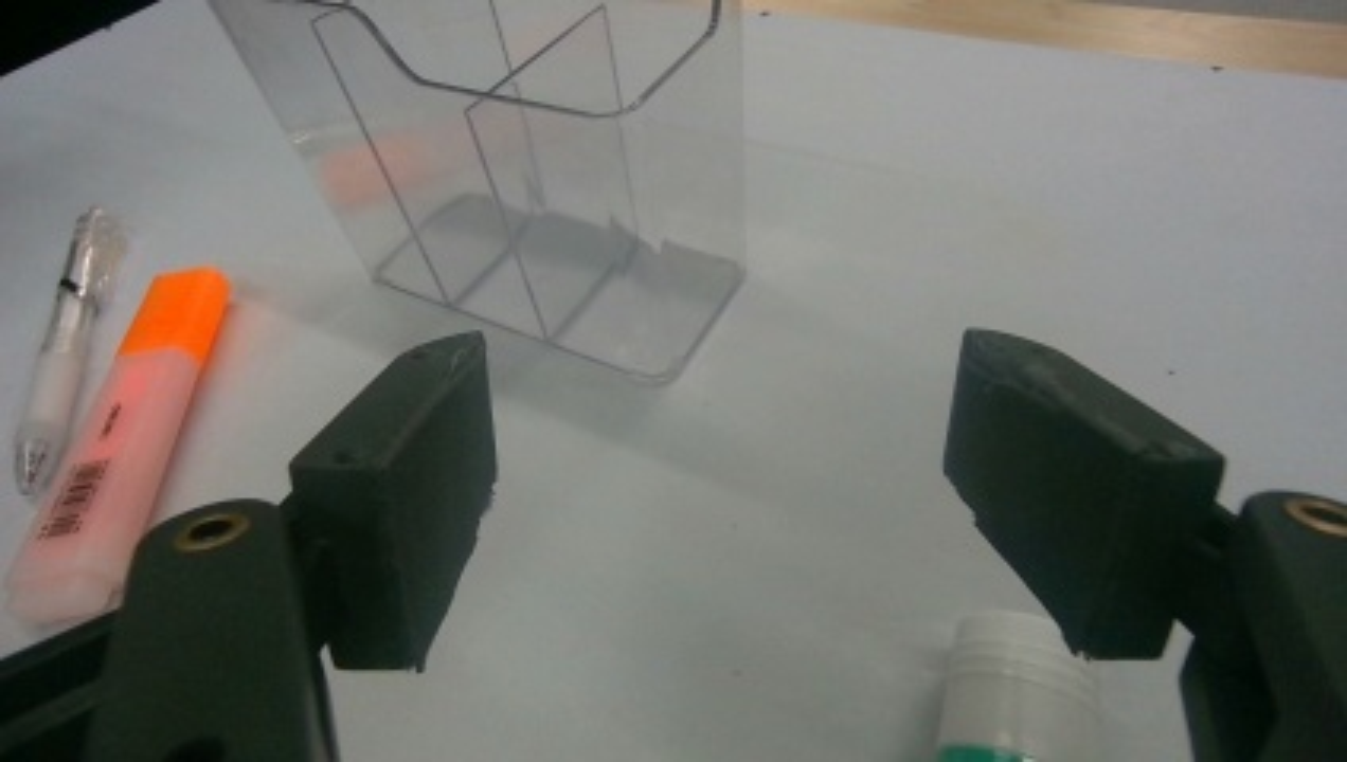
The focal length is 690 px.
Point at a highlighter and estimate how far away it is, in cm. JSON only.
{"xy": [128, 430], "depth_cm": 19.4}
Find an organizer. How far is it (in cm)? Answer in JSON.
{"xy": [525, 176], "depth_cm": 16.2}
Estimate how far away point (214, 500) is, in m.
0.194
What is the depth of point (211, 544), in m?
0.064
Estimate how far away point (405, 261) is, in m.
0.225
